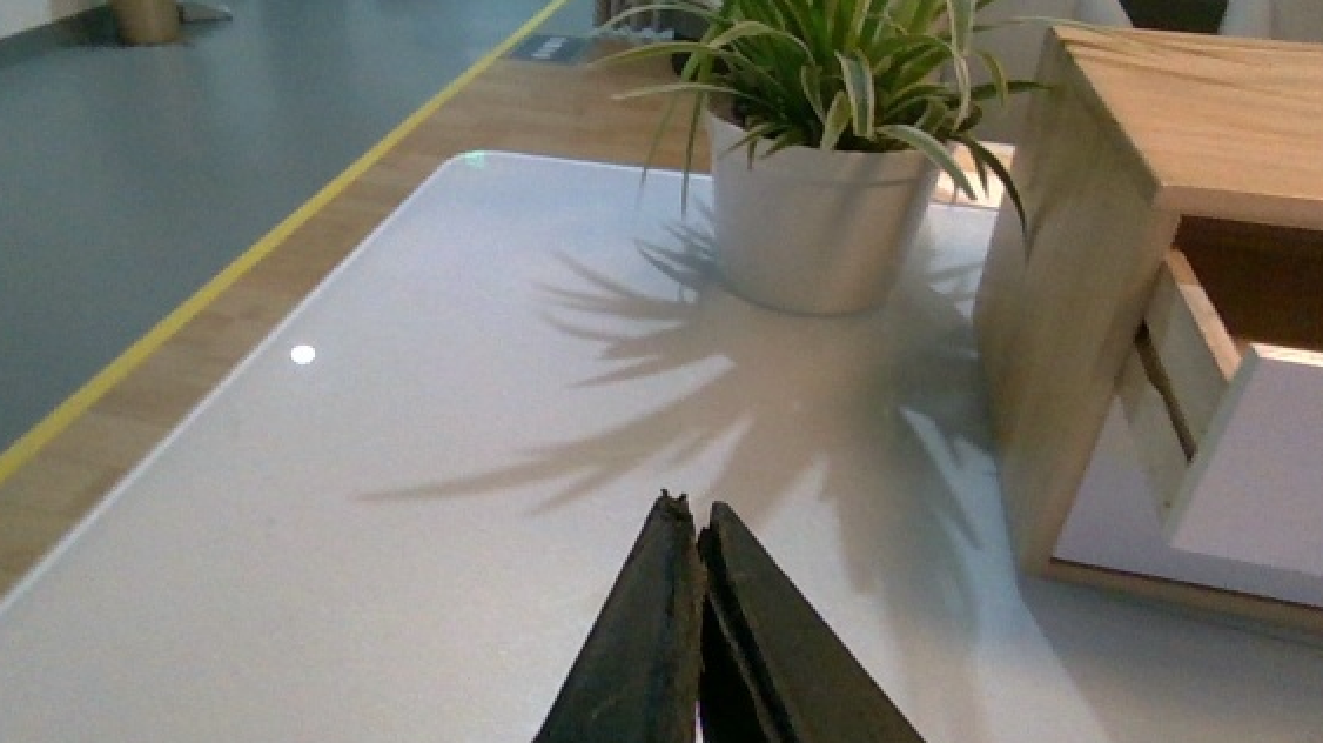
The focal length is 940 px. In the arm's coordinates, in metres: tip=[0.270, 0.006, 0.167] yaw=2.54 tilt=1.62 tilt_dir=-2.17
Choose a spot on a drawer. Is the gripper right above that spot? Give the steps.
Drawer: at (1265, 464)
Going straight down, the gripper lands: below the image
Gap right in the image ≈ 0.201 m
Gap up in the image ≈ 0.158 m
Image right, in the arm's axes = (cos(yaw), sin(yaw)) = (cos(2.54), sin(2.54)) = (-0.824, 0.566)
Image up, in the arm's axes = (-sin(yaw), cos(yaw)) = (-0.566, -0.824)
Move = gap right * image right + gap up * image up = 0.201 * (-0.824, 0.566) + 0.158 * (-0.566, -0.824) = (-0.255, -0.016) m
New position = tip + move = (0.270, 0.006) + (-0.255, -0.016) = (0.015, -0.010) m
Length of the move = sqrt((-0.255)^2 + (-0.016)^2) = 0.256 m
Lined up (within 0.02 m)? 0.256 >= 0.02, so no
